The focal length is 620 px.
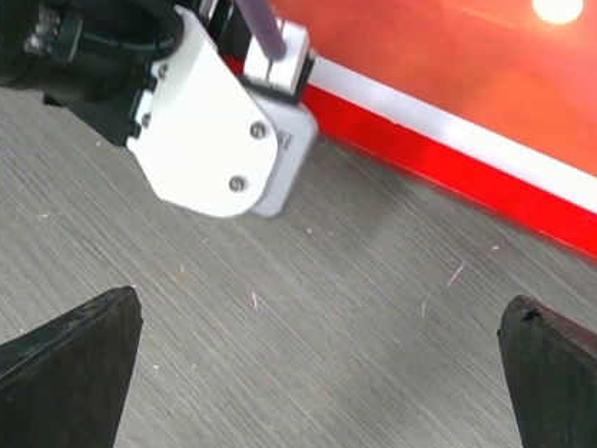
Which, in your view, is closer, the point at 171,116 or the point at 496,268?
the point at 171,116

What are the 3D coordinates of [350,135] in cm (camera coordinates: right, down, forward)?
(3.0, -5.0, 35.1)

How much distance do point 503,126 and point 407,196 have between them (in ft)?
0.214

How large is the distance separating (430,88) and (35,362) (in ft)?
0.964

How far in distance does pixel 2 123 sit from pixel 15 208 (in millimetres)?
59

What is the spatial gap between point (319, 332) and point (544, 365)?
233 mm

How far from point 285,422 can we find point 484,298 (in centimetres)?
12.8

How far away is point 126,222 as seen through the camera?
0.384 m

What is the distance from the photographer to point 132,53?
0.771ft

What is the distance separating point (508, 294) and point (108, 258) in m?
0.236

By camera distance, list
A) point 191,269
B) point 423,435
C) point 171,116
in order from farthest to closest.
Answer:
point 191,269 > point 423,435 > point 171,116

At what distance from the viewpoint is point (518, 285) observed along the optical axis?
0.324 m

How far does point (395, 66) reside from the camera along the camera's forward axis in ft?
1.174

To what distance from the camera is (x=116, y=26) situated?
227 mm

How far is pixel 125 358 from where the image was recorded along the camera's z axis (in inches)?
5.65

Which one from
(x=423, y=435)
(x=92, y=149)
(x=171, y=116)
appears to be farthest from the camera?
(x=92, y=149)

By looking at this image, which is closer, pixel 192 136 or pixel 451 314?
pixel 192 136

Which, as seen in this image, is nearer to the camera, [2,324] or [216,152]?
[216,152]

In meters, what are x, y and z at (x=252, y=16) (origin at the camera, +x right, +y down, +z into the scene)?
(-0.012, -0.054, 0.162)

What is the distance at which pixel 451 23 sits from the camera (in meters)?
0.355

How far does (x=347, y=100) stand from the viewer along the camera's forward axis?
355mm

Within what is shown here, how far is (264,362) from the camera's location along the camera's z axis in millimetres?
349

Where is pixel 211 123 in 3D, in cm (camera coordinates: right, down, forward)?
(-3.0, -3.4, 21.5)
